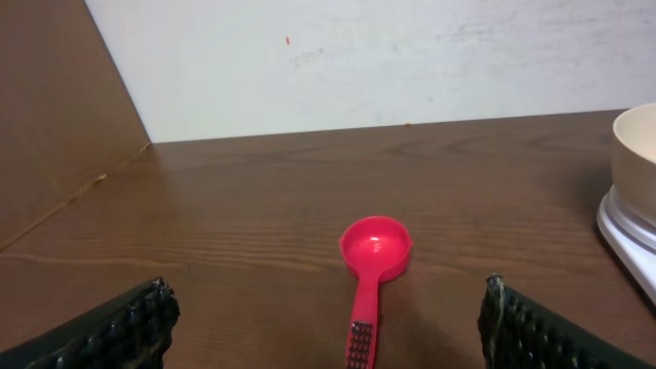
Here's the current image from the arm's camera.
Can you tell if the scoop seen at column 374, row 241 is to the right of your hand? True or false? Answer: true
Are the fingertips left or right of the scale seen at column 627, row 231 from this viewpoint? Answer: left
